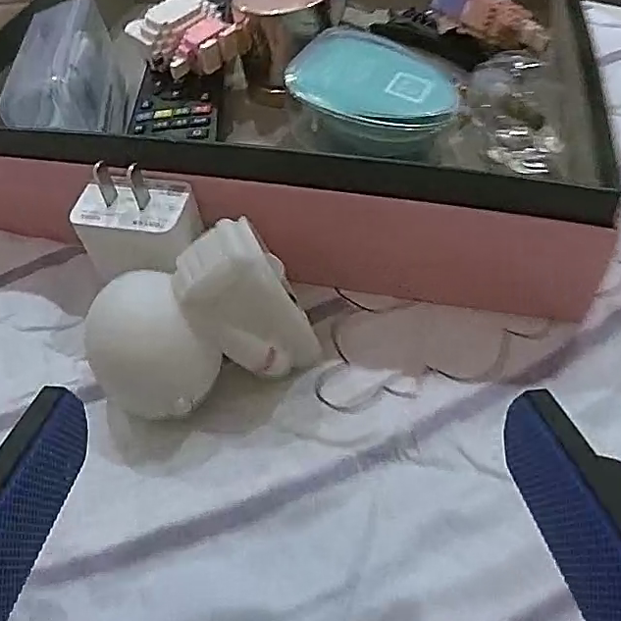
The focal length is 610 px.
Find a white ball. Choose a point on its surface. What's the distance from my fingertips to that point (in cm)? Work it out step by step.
Where the fingertips would meet: at (296, 405), depth ≈ 12.9 cm
White ball: at (152, 341), depth ≈ 16.6 cm
Forward = object depth − fingertip depth = 16.6 − 12.9 = 3.7 cm
Right of the fingertips ≈ -4.0 cm
Down from the fingertips ≈ -0.7 cm
Total distance = √(forward² + right² + down²) = √(3.7² + (-4.0)² + (-0.7)²) = 5.5 cm
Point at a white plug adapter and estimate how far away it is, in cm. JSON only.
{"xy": [132, 233], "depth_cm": 18.5}
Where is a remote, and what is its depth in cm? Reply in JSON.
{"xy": [172, 111], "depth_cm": 26.9}
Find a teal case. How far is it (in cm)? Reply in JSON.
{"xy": [373, 86], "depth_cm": 23.4}
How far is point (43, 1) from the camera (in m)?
0.297
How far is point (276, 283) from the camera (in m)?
0.168
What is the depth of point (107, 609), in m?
0.142
